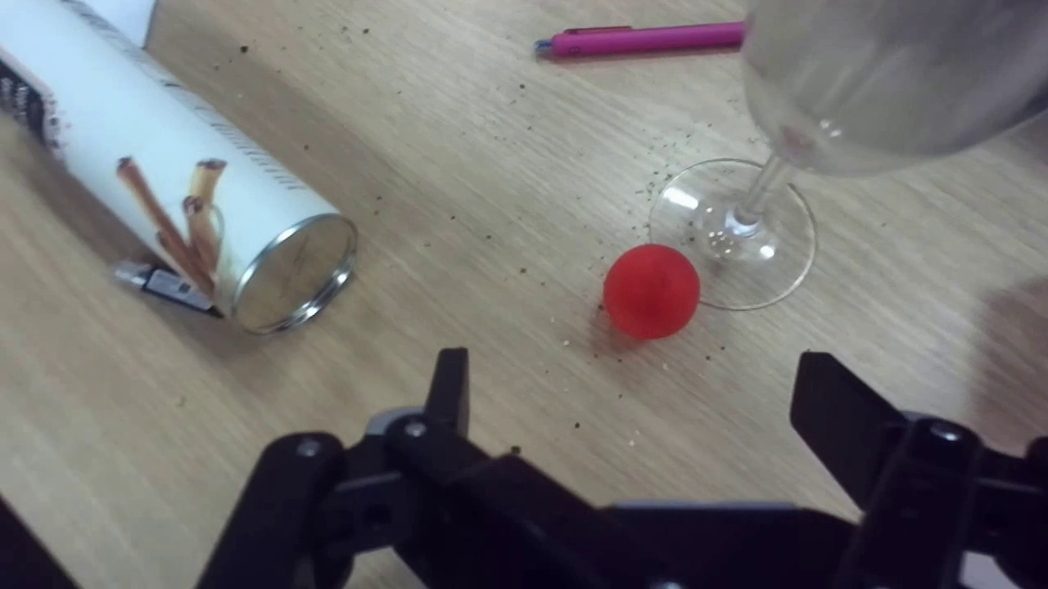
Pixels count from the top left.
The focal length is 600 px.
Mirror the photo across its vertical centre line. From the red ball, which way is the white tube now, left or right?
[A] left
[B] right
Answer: [B] right
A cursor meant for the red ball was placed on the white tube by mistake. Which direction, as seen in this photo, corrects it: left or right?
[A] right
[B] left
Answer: [A] right
